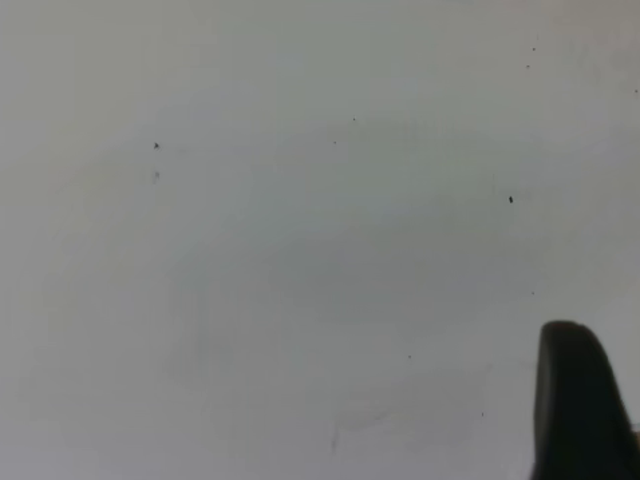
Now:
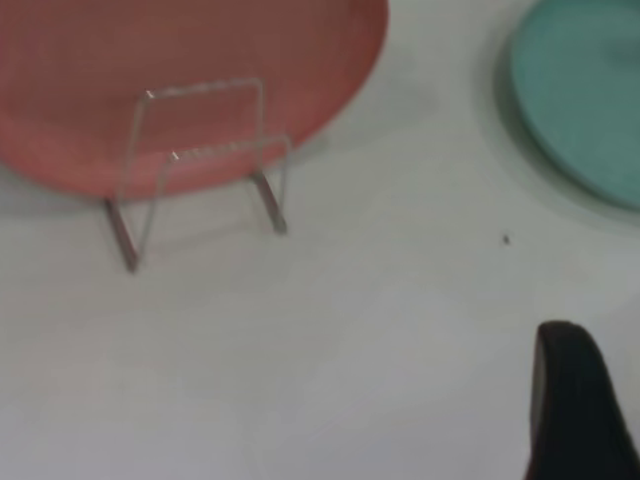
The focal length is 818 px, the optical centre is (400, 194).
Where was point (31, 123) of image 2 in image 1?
out of view
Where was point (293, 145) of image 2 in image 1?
out of view
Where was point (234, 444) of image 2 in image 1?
[615, 118]
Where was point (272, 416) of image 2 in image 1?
out of view
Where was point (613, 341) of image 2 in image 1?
out of view
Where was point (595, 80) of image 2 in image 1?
out of view
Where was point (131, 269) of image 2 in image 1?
out of view
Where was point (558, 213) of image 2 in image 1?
out of view
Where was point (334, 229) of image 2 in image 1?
out of view
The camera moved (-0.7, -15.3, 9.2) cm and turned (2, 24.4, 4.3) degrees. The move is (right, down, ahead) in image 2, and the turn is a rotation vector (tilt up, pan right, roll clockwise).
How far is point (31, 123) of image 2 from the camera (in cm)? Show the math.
In image 1: out of view, so can't triangulate
Estimated depth: about 39.8 cm
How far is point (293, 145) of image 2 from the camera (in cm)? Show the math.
In image 1: out of view, so can't triangulate
Estimated depth: about 47.7 cm
